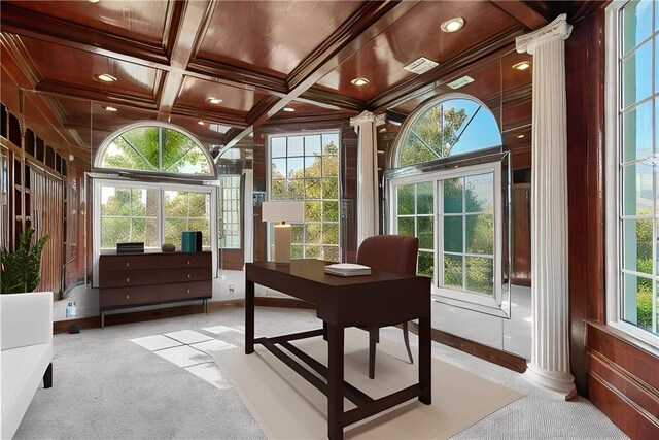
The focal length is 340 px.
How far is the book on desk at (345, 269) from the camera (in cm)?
229.3
